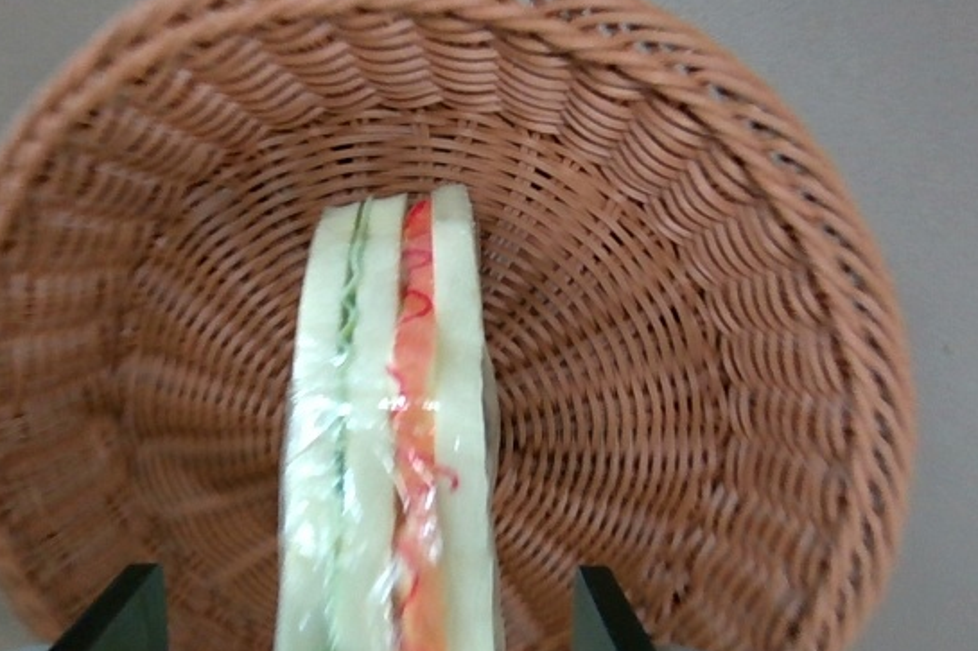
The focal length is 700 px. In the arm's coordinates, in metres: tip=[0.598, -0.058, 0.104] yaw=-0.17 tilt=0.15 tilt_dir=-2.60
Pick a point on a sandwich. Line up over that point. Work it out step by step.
Sandwich: at (386, 488)
Going straight down, the gripper lands at: (375, 576)
Gap right in the picture ≈ 0.003 m
Gap up in the picture ≈ 0.023 m
Picture right, in the arm's axes = (cos(yaw), sin(yaw)) = (cos(-0.17), sin(-0.17)) = (0.986, -0.169)
Picture up, in the arm's axes = (-sin(yaw), cos(yaw)) = (0.169, 0.986)
Move = gap right * picture right + gap up * picture up = 0.003 * (0.986, -0.169) + 0.023 * (0.169, 0.986) = (0.007, 0.022) m
Goal = tip + move = (0.598, -0.058) + (0.007, 0.022) = (0.605, -0.036) m
Length of the move = sqrt(0.007^2 + 0.022^2) = 0.023 m
Already lined up (within 0.02 m)? 0.023 >= 0.02, so no
